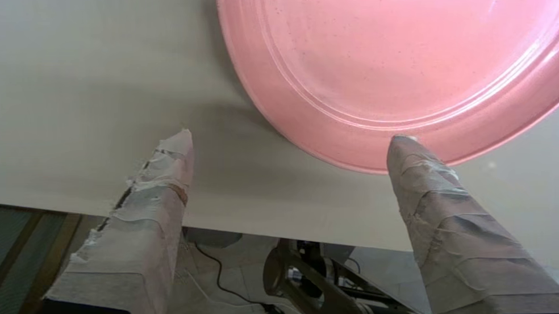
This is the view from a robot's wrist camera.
Query: Camera distance of the spot at (210, 291)? Answer in cm. Answer in JSON.
Result: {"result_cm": 163.6}
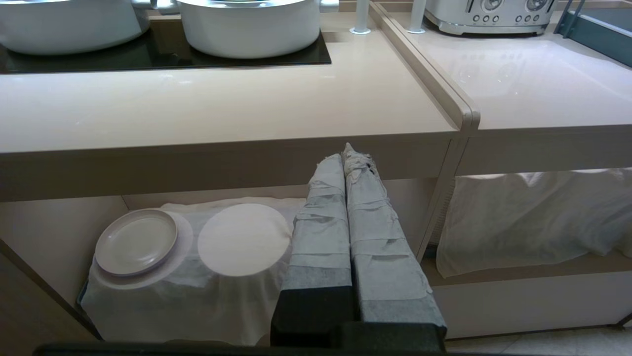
Query: Camera distance of the spot at (477, 108)? Answer in cm. Answer in JSON.
Result: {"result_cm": 48.9}
